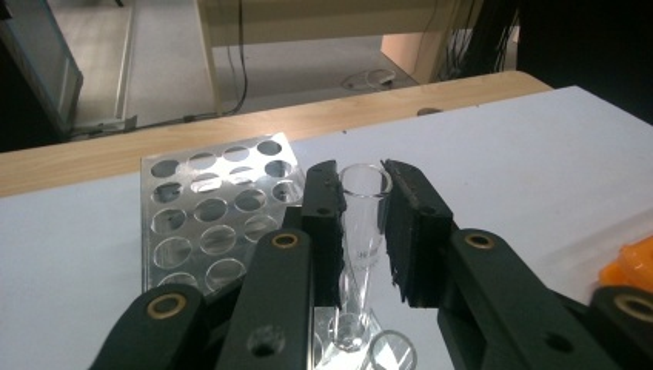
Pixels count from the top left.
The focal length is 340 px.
What's nearer the camera in this picture, the metal rack @ column 207, row 208 or pixel column 373, row 54?
the metal rack @ column 207, row 208
What's nearer the camera in this picture, pixel column 57, row 60 or pixel column 46, row 156?
pixel column 46, row 156
What's nearer the camera in this picture, pixel column 621, row 178 or pixel column 270, row 76?
pixel column 621, row 178
Where along the depth axis is pixel column 515, row 144, counting from the camera?
15.4 inches
Along the viewing direction, how far away is pixel column 639, row 145?
15.9 inches
